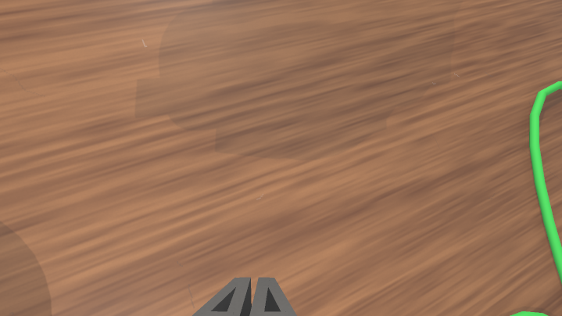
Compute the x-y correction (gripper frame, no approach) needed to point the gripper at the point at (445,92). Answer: right 12.7cm, up 5.5cm
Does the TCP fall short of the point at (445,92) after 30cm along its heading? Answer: no
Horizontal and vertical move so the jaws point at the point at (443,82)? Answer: right 12.6cm, up 6.2cm
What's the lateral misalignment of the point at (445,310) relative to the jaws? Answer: right 10.8cm
